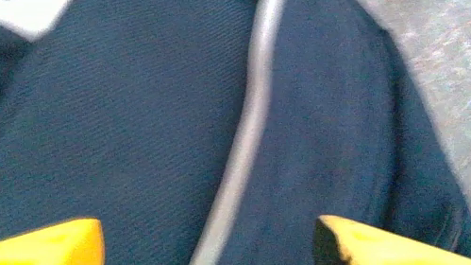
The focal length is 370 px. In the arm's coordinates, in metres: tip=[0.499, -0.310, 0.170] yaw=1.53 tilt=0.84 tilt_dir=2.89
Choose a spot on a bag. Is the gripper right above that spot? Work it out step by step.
Bag: at (117, 117)
Going straight down, the gripper lands at: (164, 239)
Error right in the image ≈ -0.024 m
Error up in the image ≈ 0.056 m
Image right, in the arm's axes = (cos(yaw), sin(yaw)) = (cos(1.53), sin(1.53)) = (0.041, 0.999)
Image up, in the arm's axes = (-sin(yaw), cos(yaw)) = (-0.999, 0.041)
Move = error right · image right + error up · image up = -0.024 · (0.041, 0.999) + 0.056 · (-0.999, 0.041) = (-0.057, -0.022) m
Target = tip + move = (0.499, -0.310) + (-0.057, -0.022) = (0.442, -0.332) m
Distance to move = √((-0.057)² + (-0.022)²) = 0.061 m
Lined up (within 0.02 m)? 0.061 ≥ 0.02, so no
